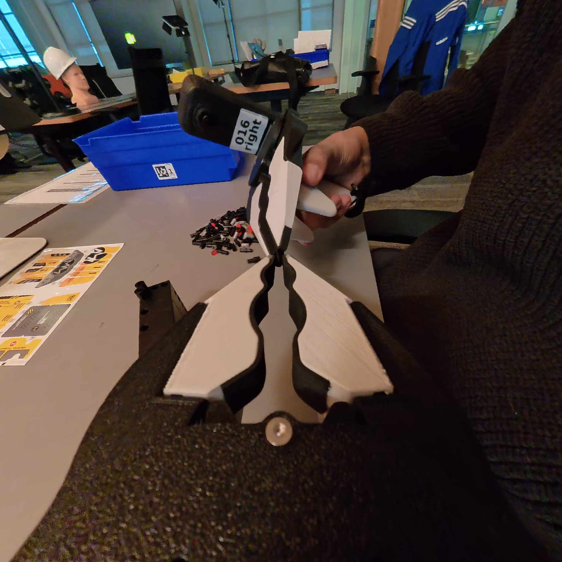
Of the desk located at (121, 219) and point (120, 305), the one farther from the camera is the desk located at (121, 219).
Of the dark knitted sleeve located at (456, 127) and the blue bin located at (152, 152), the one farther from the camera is the blue bin.
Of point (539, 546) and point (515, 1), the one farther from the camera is point (515, 1).
